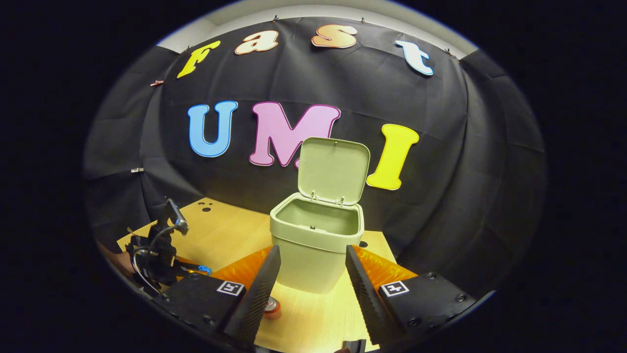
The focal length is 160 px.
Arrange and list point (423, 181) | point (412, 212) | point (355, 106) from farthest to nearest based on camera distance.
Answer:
1. point (412, 212)
2. point (423, 181)
3. point (355, 106)

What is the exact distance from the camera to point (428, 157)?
0.505 m

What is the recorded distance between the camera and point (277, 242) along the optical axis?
28.9 centimetres

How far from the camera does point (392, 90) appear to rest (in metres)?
0.439

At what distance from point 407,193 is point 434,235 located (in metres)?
0.292

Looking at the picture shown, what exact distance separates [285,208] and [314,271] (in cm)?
19.4

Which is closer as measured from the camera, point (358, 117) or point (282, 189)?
point (358, 117)

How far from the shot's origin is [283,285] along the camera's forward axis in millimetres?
354

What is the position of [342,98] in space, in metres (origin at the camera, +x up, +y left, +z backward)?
(0.343, -0.100, -0.485)

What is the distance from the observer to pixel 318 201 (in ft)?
1.477

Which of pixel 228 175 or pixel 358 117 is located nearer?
pixel 358 117

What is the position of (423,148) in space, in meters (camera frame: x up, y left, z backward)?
(0.150, -0.434, -0.497)

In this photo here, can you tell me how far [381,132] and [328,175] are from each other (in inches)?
11.32

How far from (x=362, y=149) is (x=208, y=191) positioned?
33.01 inches

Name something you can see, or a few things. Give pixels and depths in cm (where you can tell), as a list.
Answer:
- bin [316, 245]: 25.9 cm
- lid [334, 169]: 41.9 cm
- can [272, 306]

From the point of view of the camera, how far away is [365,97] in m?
0.470

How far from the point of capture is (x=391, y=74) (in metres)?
0.411

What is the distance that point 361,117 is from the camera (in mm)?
502
